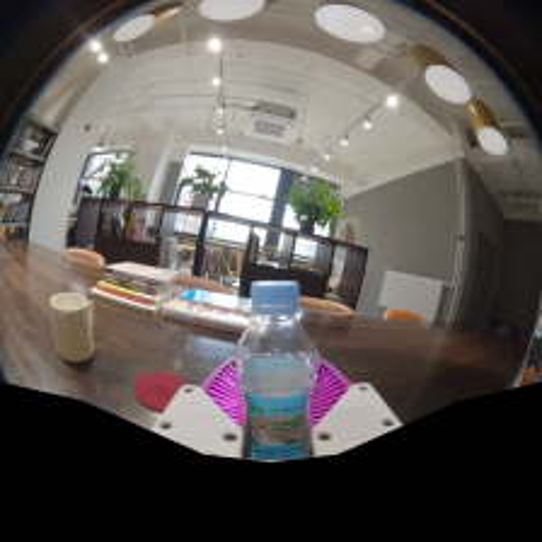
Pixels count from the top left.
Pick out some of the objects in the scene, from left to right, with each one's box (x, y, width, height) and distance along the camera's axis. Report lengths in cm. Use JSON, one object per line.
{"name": "book", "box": [90, 288, 70, 24], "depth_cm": 46.6}
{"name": "green potted plant", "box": [92, 150, 51, 48], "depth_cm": 148.5}
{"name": "book", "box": [104, 261, 77, 27], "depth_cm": 55.3}
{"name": "red round coaster", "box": [133, 373, 53, 38], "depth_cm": 22.1}
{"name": "book", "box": [160, 298, 89, 36], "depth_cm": 50.0}
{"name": "orange chair", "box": [174, 276, 61, 19], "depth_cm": 91.7}
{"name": "book", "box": [179, 288, 73, 27], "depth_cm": 64.7}
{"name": "green potted plant", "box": [181, 167, 46, 41], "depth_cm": 179.5}
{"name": "ceiling air conditioner", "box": [244, 102, 54, 41], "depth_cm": 296.1}
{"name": "green potted plant", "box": [286, 179, 62, 56], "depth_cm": 182.1}
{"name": "orange chair", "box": [300, 295, 56, 20], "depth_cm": 100.7}
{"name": "orange chair", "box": [385, 310, 38, 12], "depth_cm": 113.3}

